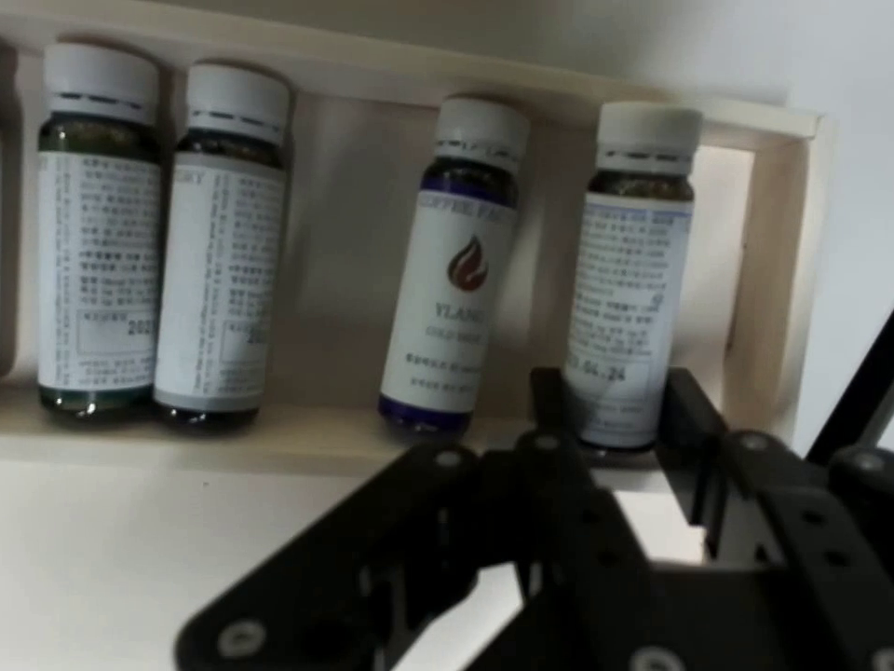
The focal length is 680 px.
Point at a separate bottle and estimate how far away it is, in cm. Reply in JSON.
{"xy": [231, 178], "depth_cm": 14.3}
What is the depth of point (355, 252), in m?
0.17
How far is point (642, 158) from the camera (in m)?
0.15
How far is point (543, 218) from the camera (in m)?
0.17
